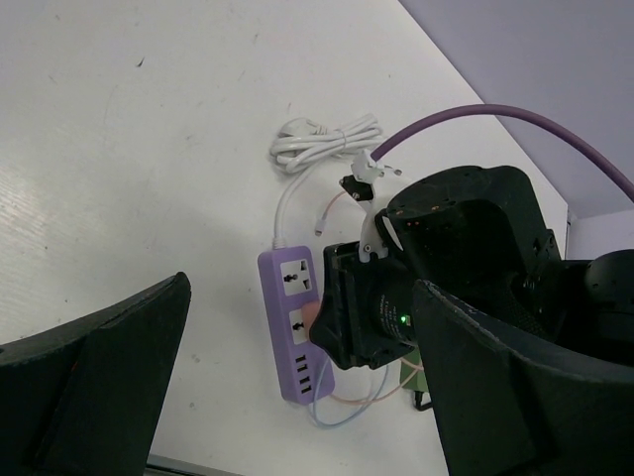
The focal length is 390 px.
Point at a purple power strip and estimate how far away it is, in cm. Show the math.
Position in the image: (287, 270)
Edge pixels: (283, 249), (310, 401)
Size in pixels = √((310 − 283)² + (401 − 249)²) = 154 px
Real size ≈ 15.5 cm
Distance = focal length × real size ÷ size in pixels = 390 × 15.5 ÷ 154 = 39.3 cm
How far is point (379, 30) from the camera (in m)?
0.585
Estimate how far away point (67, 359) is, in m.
0.077
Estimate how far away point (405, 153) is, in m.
0.580
